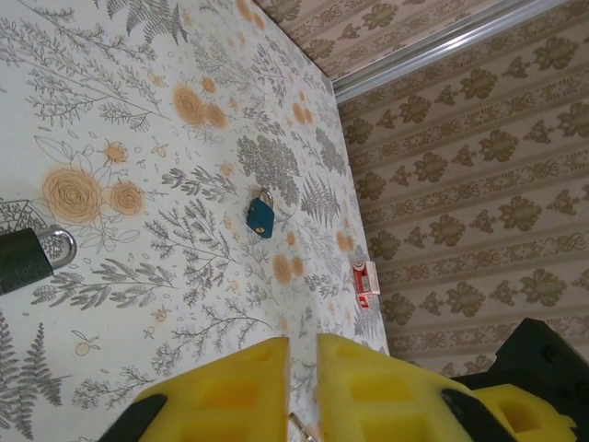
Taking the small blue padlock at (x=260, y=215) as reference, does the small dark padlock at (x=25, y=264) lie to the right or left of it in the picture?
Answer: left
In comparison with the small blue padlock at (x=260, y=215), is the red-and-white box at (x=364, y=269) positioned left or right in the photo?
Answer: right
What is the depth of the small blue padlock at (x=260, y=215) relative to the small dark padlock at (x=25, y=264), as seen from the camera: farther or closer?
Answer: farther
The red-and-white box at (x=364, y=269) is staying where it is; to get the small blue padlock at (x=260, y=215) there, must it go farther from the camera or closer to it?
Answer: farther
Would you say the red-and-white box at (x=364, y=269) is narrower than 6cm?
Answer: yep
